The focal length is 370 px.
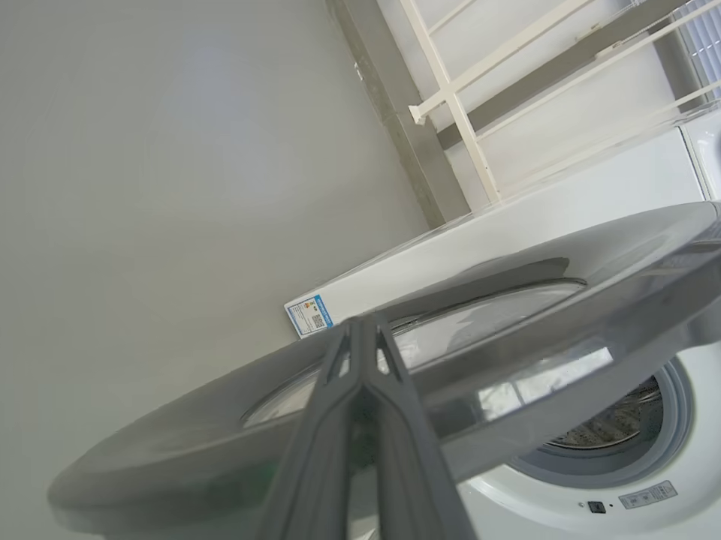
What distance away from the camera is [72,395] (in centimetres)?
45.5

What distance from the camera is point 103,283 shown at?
50.4cm

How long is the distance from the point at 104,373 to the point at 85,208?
22.7 centimetres

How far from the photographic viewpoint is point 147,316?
0.536 m

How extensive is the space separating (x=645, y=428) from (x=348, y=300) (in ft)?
1.530

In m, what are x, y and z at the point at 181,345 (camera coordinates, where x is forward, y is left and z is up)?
(0.564, 0.272, -0.115)

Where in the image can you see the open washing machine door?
(607,285)

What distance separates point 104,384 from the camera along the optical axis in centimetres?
48.3

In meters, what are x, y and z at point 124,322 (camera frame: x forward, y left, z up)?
(0.515, 0.328, -0.074)

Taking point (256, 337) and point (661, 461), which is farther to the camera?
point (256, 337)

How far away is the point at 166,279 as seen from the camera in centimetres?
56.5

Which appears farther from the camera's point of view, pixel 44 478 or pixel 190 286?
pixel 190 286

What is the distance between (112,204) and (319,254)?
0.389 meters

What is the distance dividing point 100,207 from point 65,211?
41 mm

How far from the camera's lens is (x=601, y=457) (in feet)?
1.685

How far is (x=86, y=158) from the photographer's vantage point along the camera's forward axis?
1.703 ft

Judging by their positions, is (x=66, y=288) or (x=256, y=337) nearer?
(x=66, y=288)

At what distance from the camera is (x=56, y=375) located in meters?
0.449
